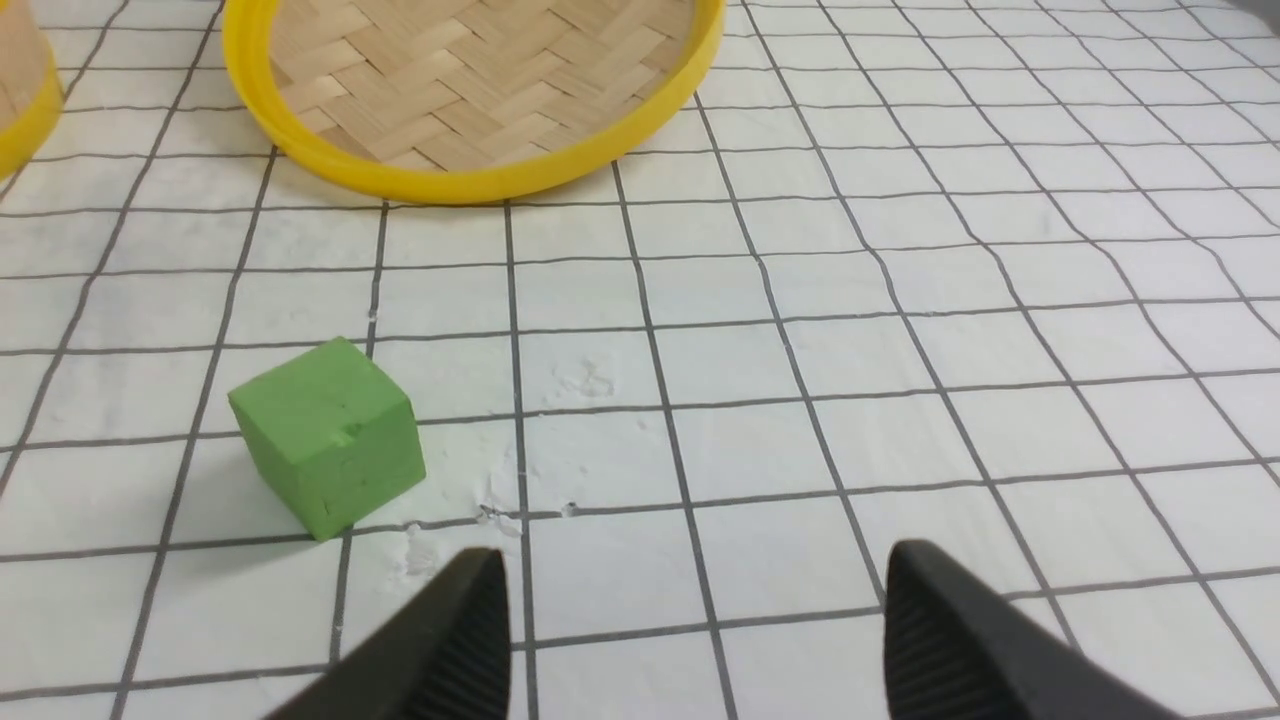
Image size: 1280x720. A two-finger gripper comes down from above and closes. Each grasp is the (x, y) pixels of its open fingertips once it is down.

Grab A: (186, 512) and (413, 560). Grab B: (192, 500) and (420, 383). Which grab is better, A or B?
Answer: B

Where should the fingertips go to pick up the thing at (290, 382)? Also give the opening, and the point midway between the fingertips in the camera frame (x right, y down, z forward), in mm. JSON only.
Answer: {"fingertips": [[225, 472], [435, 427]], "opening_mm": 57, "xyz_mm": [-93, 21, 260]}

